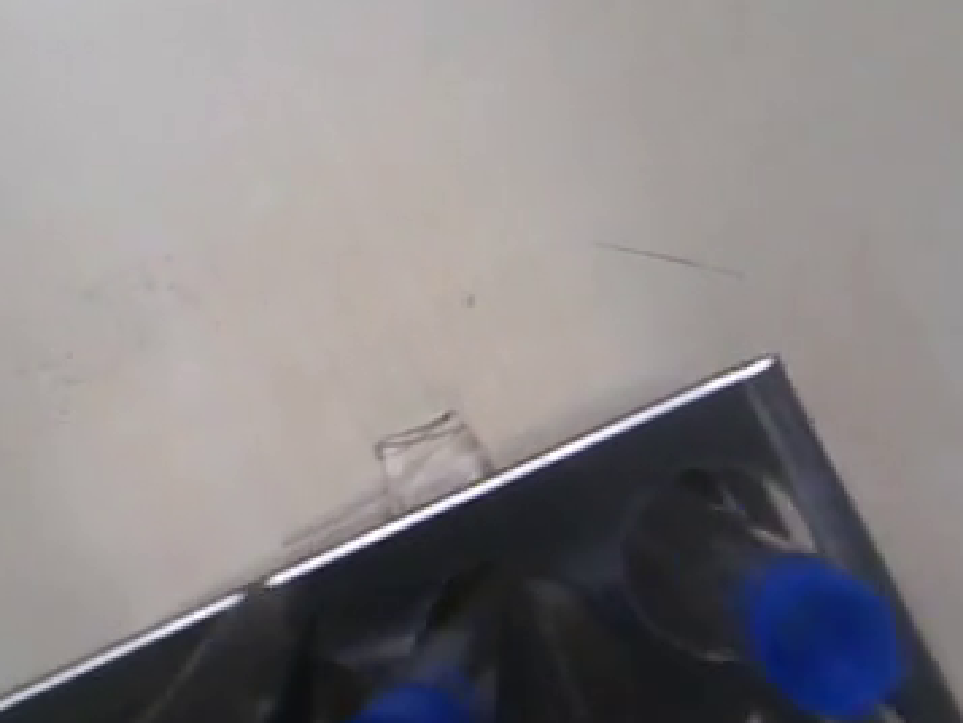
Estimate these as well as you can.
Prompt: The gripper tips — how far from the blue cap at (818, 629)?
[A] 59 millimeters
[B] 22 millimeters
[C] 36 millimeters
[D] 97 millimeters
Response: [C]

